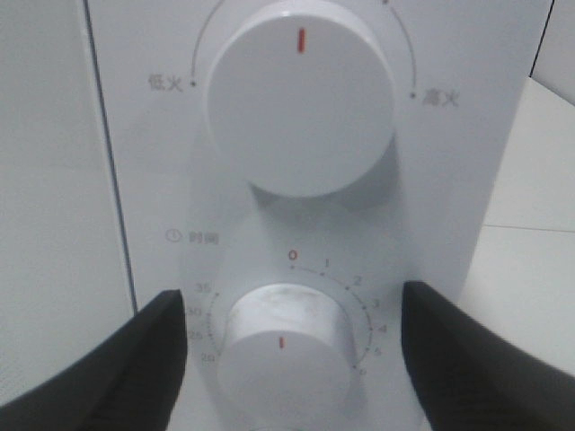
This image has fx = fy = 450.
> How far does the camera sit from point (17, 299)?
Roughly 13.7 cm
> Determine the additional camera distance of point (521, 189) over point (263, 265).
Roughly 36.2 cm
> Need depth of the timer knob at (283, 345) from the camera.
Roughly 11.3 cm
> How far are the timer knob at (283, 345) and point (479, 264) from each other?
Roughly 29.0 cm
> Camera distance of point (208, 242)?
Roughly 12.1 cm
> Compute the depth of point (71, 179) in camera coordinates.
Roughly 11.5 cm
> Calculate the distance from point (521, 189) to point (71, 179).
Roughly 47.9 cm
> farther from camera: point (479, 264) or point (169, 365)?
Point (479, 264)
